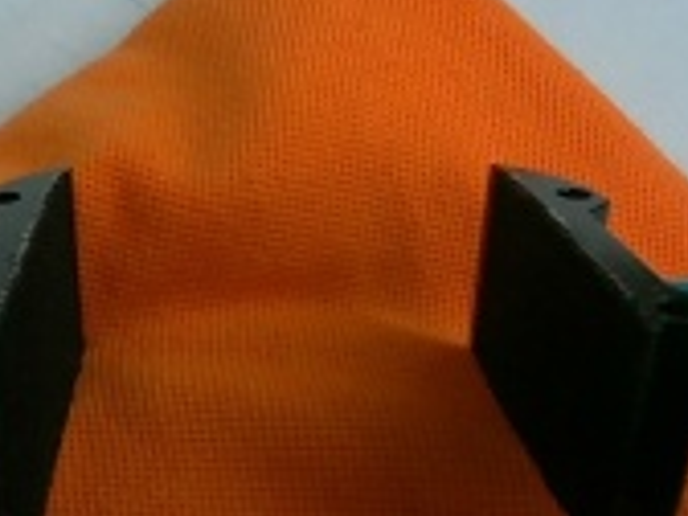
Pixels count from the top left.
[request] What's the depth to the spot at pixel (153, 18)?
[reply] 12.1 centimetres
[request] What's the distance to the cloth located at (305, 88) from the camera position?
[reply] 10.5 centimetres
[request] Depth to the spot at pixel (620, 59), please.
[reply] 16.8 centimetres
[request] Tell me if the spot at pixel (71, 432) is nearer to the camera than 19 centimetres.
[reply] yes
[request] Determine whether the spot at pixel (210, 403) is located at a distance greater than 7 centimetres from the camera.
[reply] yes
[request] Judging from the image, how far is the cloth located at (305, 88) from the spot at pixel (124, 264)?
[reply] 2.9 centimetres
